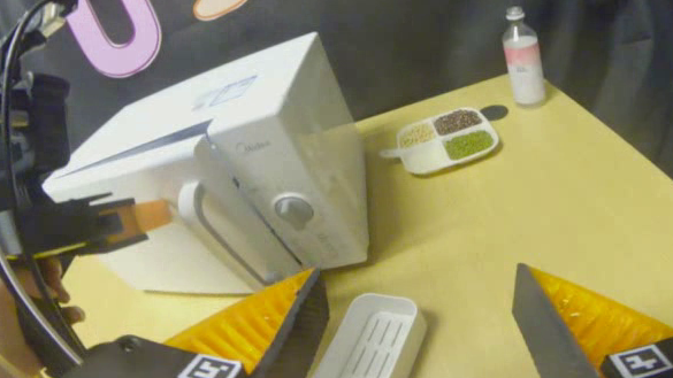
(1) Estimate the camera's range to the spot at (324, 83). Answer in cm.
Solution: Depth: 49.6 cm.
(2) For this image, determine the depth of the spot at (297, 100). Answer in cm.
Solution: The spot at (297, 100) sits about 36.0 cm away.
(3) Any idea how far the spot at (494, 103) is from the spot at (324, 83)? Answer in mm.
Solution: It comes to 328 mm.
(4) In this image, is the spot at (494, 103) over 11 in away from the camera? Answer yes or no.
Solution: yes
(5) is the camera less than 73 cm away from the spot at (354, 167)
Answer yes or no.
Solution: yes
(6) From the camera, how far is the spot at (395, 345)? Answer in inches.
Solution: Its depth is about 13.6 in.
